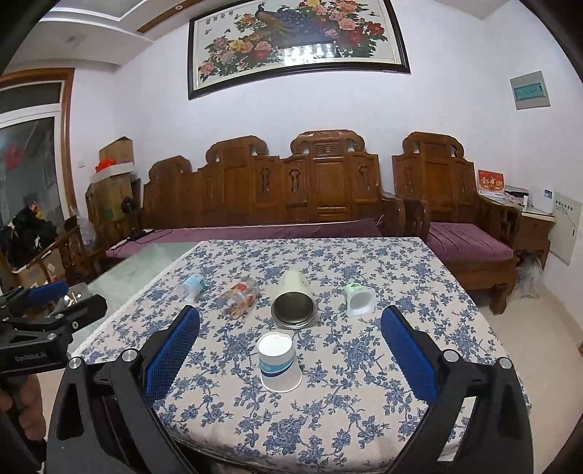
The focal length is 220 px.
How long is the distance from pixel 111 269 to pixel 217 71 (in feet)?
5.539

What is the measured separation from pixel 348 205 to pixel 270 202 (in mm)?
558

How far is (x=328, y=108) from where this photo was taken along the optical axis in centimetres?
138.4

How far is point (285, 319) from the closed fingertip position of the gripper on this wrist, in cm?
34.6

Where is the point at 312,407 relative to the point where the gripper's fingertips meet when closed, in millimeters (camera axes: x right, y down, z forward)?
(31, 205, 143)

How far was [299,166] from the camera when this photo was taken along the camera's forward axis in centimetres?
152.8

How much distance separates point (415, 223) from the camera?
39.79 inches

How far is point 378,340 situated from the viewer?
0.387 metres

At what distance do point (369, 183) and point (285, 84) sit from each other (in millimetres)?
977

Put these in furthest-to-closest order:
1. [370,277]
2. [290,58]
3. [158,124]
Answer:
[158,124] → [290,58] → [370,277]

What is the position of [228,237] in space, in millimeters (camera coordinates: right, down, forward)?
(-400, -54, 1405)

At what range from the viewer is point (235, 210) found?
66.07 inches

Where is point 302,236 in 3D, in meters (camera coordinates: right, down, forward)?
(0.070, -0.053, 1.304)

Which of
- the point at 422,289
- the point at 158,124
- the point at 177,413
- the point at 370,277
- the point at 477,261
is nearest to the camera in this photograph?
the point at 177,413

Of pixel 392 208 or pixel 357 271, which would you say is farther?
pixel 392 208

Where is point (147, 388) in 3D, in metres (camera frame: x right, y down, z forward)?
(-0.051, 0.051, 0.055)

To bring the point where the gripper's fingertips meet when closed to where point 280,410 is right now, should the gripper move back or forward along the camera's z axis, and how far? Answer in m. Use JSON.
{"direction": "forward", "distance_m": 0.142}

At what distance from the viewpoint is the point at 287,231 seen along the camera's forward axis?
1422 millimetres

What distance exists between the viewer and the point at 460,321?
0.375 metres

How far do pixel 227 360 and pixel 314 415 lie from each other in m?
0.194

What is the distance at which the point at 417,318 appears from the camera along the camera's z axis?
1.376 feet

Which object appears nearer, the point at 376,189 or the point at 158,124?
the point at 376,189

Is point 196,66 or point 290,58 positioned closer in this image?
point 290,58

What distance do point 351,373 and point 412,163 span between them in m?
1.500

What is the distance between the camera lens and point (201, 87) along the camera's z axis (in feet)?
4.786

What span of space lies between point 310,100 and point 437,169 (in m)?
1.047

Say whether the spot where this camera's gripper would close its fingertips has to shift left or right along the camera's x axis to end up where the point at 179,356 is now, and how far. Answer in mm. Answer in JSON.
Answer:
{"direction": "left", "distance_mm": 52}
